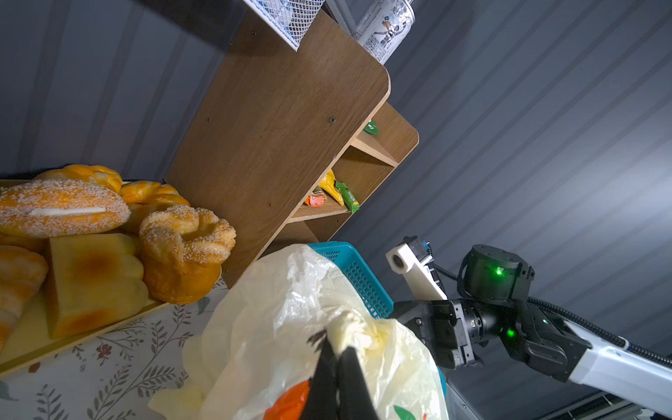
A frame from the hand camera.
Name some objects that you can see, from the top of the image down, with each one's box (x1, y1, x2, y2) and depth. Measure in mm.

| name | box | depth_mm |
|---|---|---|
| white cylindrical container | [352, 0, 415, 64] | 296 |
| wooden shelf | [164, 10, 390, 287] | 358 |
| yellow snack package | [319, 169, 345, 206] | 526 |
| green snack package | [334, 181, 360, 214] | 584 |
| wooden shelf | [287, 194, 349, 223] | 514 |
| teal plastic basket | [309, 241, 393, 318] | 564 |

